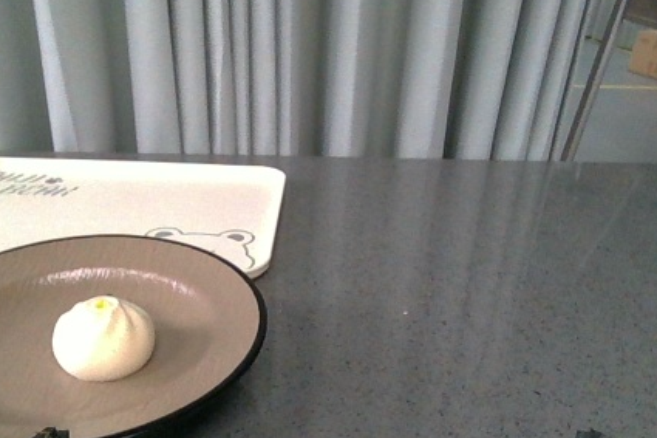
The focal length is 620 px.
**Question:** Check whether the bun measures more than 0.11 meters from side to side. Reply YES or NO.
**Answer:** NO

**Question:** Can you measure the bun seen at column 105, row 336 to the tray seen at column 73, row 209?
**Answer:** 0.330 meters

